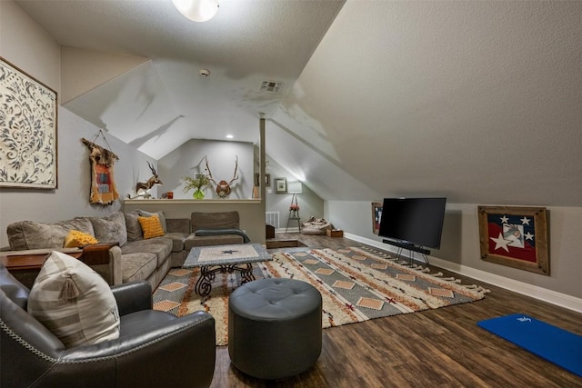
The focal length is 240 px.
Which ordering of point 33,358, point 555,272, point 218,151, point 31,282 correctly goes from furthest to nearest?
point 218,151 > point 555,272 > point 31,282 > point 33,358

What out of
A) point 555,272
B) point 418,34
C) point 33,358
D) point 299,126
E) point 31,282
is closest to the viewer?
point 33,358

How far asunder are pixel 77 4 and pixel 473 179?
422 centimetres

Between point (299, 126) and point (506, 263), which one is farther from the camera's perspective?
point (299, 126)

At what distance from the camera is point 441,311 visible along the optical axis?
229 cm

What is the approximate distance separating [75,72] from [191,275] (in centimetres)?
265

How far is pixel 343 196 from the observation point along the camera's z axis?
20.1 ft

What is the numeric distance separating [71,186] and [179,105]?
2.05 meters

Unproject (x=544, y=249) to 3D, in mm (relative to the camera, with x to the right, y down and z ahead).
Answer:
(2655, 582, 2529)

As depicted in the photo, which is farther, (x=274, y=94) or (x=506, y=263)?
(x=274, y=94)

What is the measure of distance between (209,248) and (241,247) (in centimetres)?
40

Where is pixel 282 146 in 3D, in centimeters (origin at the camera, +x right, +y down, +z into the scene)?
(-21, -115, 588)

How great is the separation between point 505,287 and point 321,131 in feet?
10.5

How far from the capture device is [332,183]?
5.80 meters

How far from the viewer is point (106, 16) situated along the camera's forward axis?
6.76 feet

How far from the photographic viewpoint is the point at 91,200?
2996 mm

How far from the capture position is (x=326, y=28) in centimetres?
229

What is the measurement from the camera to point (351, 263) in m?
3.82

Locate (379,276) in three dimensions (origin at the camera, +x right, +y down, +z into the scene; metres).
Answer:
(1.18, 1.10, 3.22)

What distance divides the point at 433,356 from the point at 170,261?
326cm

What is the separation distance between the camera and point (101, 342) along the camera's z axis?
938mm

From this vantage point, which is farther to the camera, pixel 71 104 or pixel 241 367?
pixel 71 104

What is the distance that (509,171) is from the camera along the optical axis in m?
2.47
